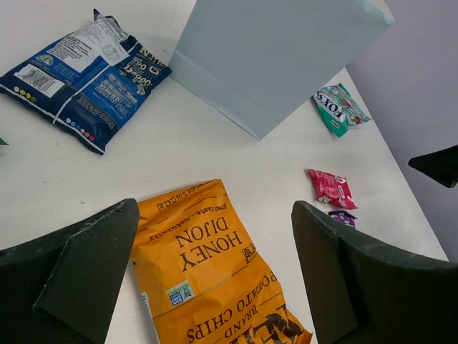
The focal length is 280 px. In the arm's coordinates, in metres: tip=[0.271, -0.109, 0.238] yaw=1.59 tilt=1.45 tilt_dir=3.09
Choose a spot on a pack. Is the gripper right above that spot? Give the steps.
Pack: pixel (91, 79)
Going straight down, the gripper lands at: (123, 278)
Error right in the picture: about -0.096 m
Error up in the picture: about 0.231 m
Picture right, in the arm's axes = (cos(yaw), sin(yaw)) = (cos(1.59), sin(1.59)) = (-0.019, 1.000)
Picture up, in the arm's axes = (-sin(yaw), cos(yaw)) = (-1.000, -0.019)
Move = error right * picture right + error up * picture up = -0.096 * (-0.019, 1.000) + 0.231 * (-1.000, -0.019) = (-0.229, -0.100) m
Goal = tip + move = (0.271, -0.109) + (-0.229, -0.100) = (0.042, -0.209) m
Distance to move = sqrt((-0.229)^2 + (-0.100)^2) = 0.250 m
Lined up (within 0.02 m)? 0.250 >= 0.02, so no
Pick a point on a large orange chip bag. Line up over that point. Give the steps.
Large orange chip bag: pixel (210, 290)
Going straight down, the gripper lands at: (123, 278)
Error right in the picture: about 0.079 m
Error up in the picture: about -0.015 m
Picture right, in the arm's axes = (cos(yaw), sin(yaw)) = (cos(1.59), sin(1.59)) = (-0.019, 1.000)
Picture up, in the arm's axes = (-sin(yaw), cos(yaw)) = (-1.000, -0.019)
Move = error right * picture right + error up * picture up = 0.079 * (-0.019, 1.000) + (-0.015) * (-1.000, -0.019) = (0.013, 0.079) m
Goal = tip + move = (0.271, -0.109) + (0.013, 0.079) = (0.284, -0.030) m
Distance to move = sqrt(0.013^2 + 0.079^2) = 0.080 m
Lined up to begin with (within 0.02 m)? 0.080 >= 0.02, so no
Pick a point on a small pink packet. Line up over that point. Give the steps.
Small pink packet: pixel (331, 188)
Going straight down, the gripper lands at: (123, 278)
Error right in the picture: about 0.348 m
Error up in the picture: about 0.195 m
Picture right, in the arm's axes = (cos(yaw), sin(yaw)) = (cos(1.59), sin(1.59)) = (-0.019, 1.000)
Picture up, in the arm's axes = (-sin(yaw), cos(yaw)) = (-1.000, -0.019)
Move = error right * picture right + error up * picture up = 0.348 * (-0.019, 1.000) + 0.195 * (-1.000, -0.019) = (-0.202, 0.344) m
Goal = tip + move = (0.271, -0.109) + (-0.202, 0.344) = (0.069, 0.235) m
Distance to move = sqrt((-0.202)^2 + 0.344^2) = 0.399 m
Lined up to begin with (within 0.02 m)? 0.399 >= 0.02, so no
